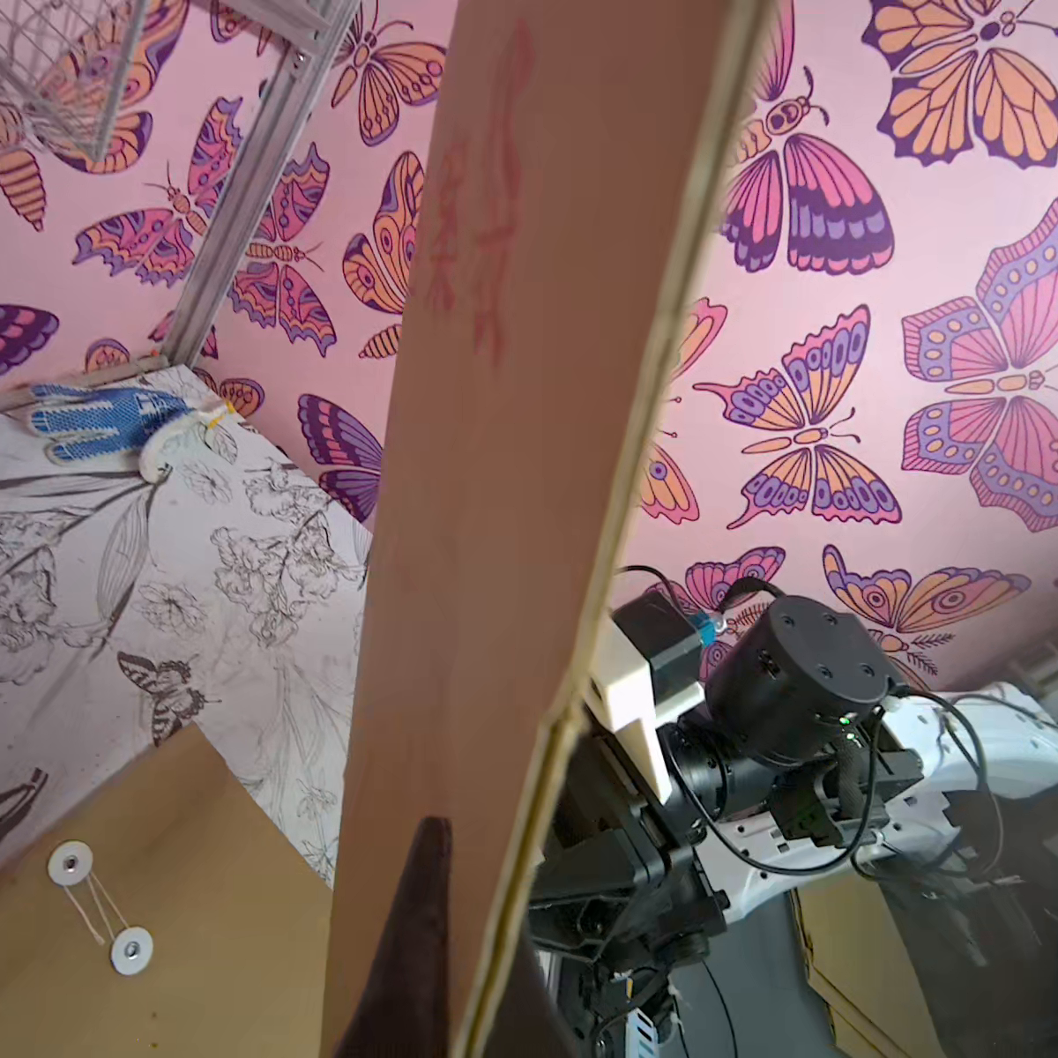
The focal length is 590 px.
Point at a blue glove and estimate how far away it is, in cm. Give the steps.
Position in the image: (90, 420)
Opposite edges: (108, 454), (110, 388)
Span in the image = √((110 - 108)² + (454 - 388)²) = 66 px
Physical span ≈ 7.3 cm
Depth = focal length × physical span / span in the image = 590 × 7.3 / 66 = 65.3 cm
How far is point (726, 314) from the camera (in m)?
0.633
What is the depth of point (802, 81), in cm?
54.7
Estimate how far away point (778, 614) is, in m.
0.299
